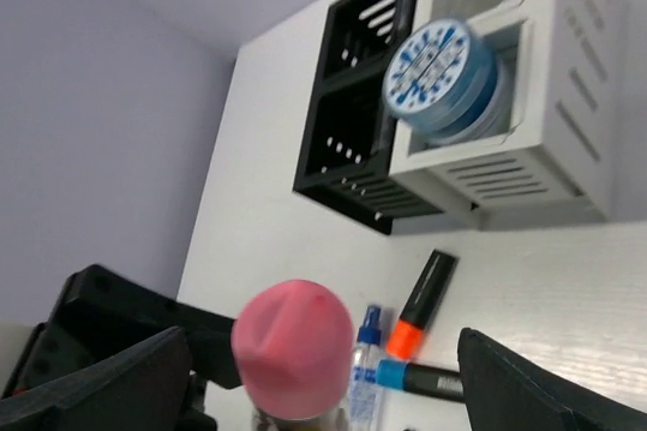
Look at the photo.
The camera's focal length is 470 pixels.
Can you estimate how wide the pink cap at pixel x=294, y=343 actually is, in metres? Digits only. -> 0.043
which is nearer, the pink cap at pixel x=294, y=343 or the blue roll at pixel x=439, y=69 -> pink cap
